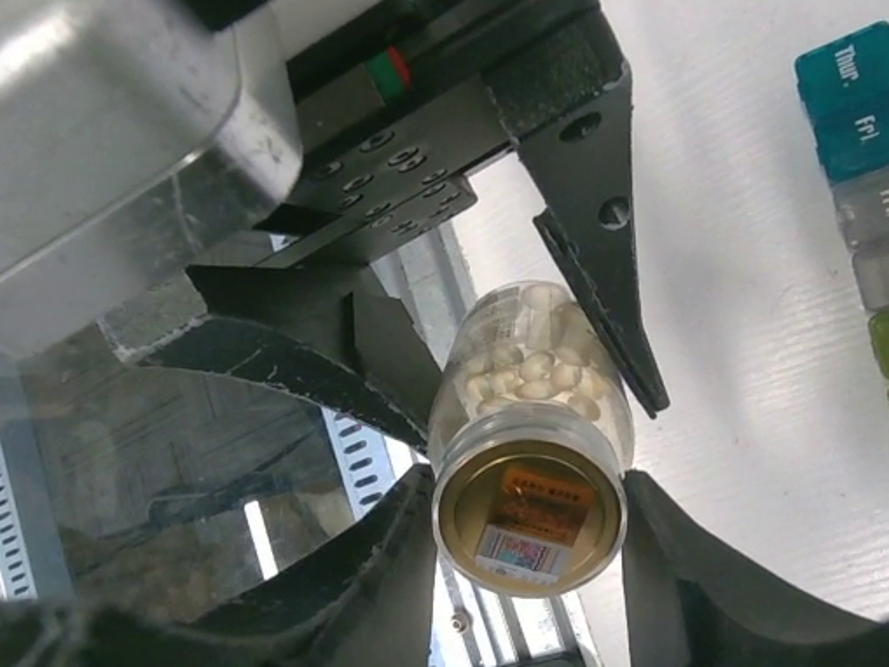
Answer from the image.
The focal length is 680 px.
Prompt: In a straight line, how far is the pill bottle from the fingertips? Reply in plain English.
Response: 0.023 metres from the fingertips.

